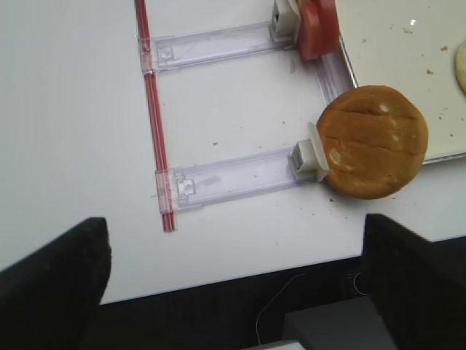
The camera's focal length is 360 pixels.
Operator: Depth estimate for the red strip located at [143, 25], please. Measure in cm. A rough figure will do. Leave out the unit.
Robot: 37
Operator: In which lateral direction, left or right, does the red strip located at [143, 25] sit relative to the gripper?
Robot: left
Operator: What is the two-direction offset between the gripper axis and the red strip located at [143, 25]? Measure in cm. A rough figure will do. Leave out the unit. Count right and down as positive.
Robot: -9, -6
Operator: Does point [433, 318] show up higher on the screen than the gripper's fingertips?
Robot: no
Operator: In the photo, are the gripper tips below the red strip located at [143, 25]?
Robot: yes
